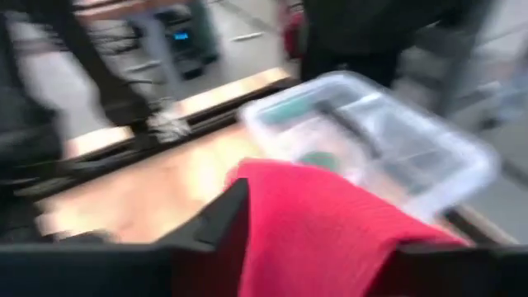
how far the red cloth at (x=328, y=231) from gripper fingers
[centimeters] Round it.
3 cm
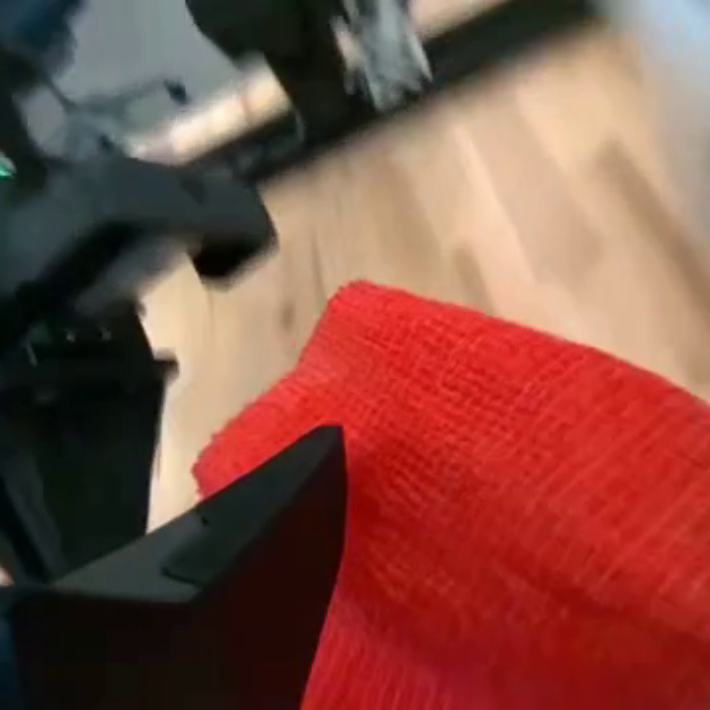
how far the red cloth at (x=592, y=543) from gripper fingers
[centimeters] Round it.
3 cm
